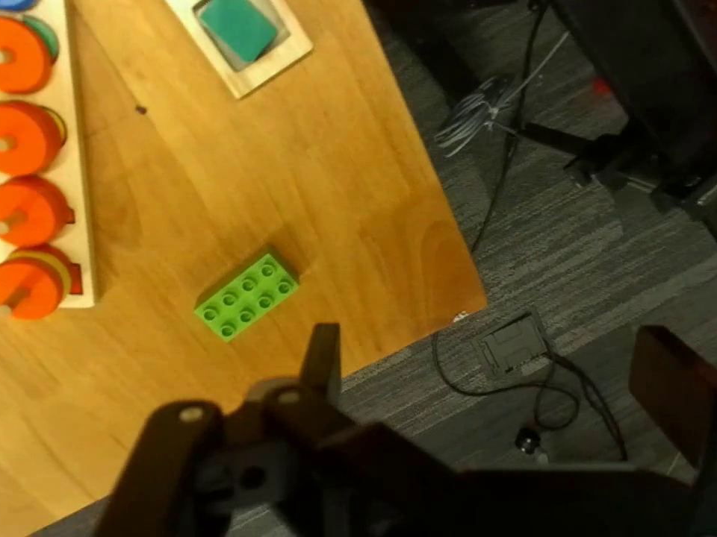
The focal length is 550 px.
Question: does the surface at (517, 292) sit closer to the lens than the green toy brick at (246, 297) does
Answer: no

